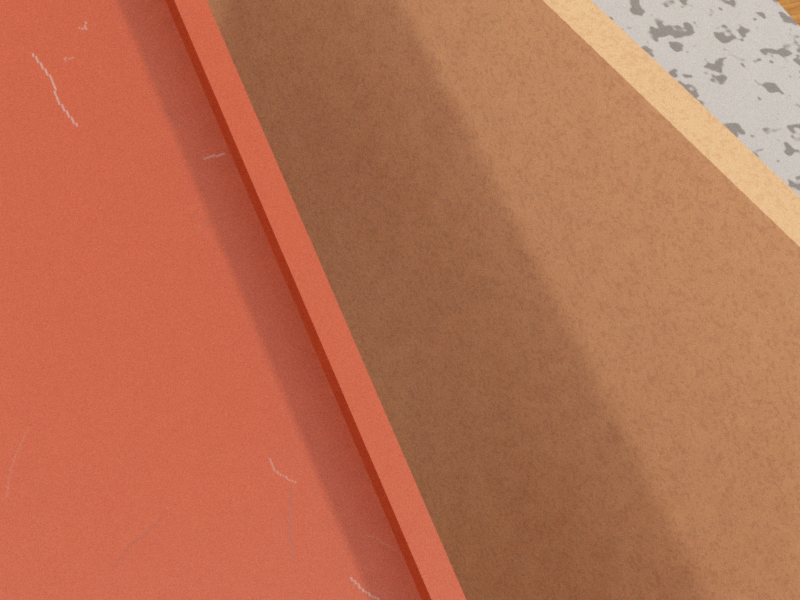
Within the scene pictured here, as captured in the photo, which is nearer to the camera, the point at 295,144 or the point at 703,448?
the point at 703,448

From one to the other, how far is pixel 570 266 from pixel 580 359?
15 mm

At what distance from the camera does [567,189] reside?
228 mm

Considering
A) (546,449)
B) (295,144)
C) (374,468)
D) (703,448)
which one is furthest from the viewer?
(295,144)

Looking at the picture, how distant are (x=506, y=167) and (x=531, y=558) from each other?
2.83 inches

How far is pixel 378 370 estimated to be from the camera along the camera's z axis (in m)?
0.29

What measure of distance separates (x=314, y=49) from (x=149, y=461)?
10.4cm

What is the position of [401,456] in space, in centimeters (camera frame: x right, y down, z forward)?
(0.0, 1.7, 17.7)

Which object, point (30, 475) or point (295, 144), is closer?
point (30, 475)

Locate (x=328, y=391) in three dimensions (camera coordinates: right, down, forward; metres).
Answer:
(-0.008, 0.011, 0.186)

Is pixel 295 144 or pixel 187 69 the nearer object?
pixel 187 69

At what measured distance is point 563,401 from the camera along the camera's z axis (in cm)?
24.7

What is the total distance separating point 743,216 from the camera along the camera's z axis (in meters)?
0.20

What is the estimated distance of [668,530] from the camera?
238 millimetres

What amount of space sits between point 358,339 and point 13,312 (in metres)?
0.11

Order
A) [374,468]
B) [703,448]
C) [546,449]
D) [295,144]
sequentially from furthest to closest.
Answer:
[295,144] → [546,449] → [703,448] → [374,468]

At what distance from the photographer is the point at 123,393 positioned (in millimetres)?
184

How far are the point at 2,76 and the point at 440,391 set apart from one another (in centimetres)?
10.8

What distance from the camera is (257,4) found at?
276 mm

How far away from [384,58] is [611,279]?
0.05 metres

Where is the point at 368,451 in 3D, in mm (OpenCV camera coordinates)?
(-3, 17, 177)

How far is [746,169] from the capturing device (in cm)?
20.3

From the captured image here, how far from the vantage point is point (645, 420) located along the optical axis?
9.16 inches
